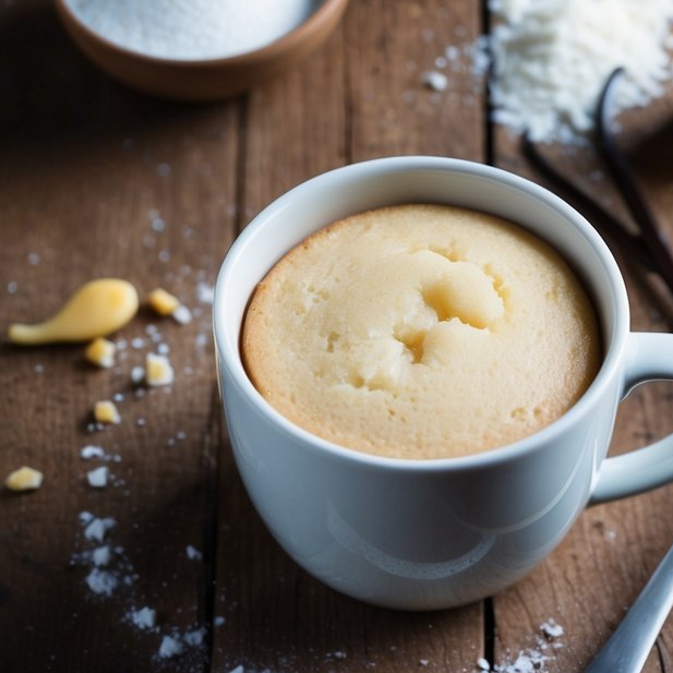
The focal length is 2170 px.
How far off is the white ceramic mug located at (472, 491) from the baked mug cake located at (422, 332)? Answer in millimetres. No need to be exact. 42 mm
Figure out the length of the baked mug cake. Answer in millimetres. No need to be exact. 82 mm
